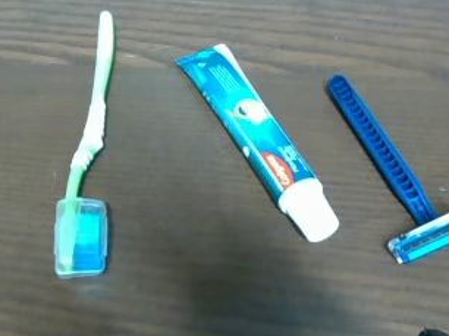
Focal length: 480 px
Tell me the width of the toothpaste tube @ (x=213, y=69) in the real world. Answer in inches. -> Around 0.9 inches across.
